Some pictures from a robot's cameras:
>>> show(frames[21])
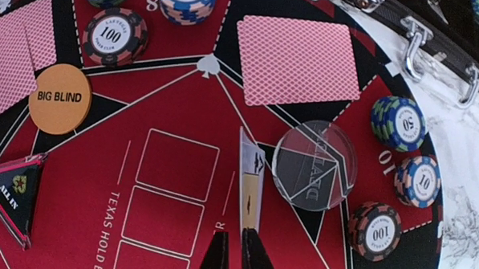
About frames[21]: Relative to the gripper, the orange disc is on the left.
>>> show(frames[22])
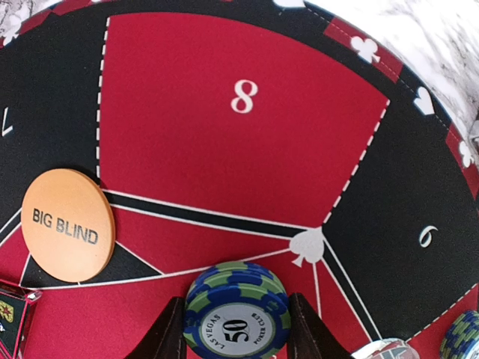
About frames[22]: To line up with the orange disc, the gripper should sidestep left.
